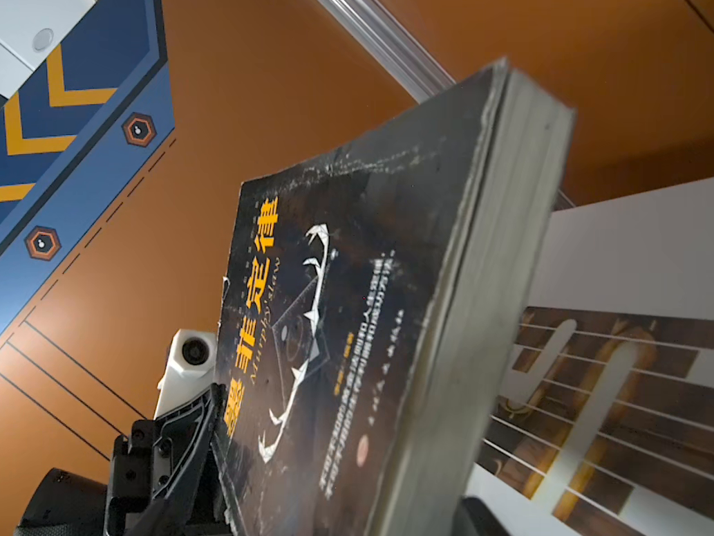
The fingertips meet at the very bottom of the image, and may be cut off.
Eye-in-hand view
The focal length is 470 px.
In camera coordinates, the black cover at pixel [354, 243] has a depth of thirteen centimetres.
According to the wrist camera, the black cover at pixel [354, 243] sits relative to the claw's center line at three centimetres up.
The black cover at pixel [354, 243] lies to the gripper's right.
